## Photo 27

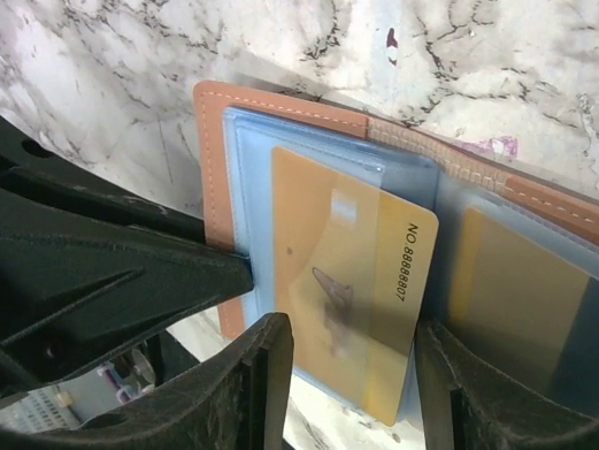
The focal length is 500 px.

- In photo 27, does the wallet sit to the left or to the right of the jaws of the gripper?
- Right.
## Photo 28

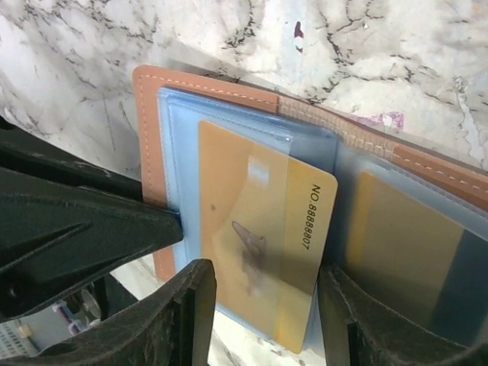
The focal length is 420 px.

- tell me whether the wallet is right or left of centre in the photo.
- Right.
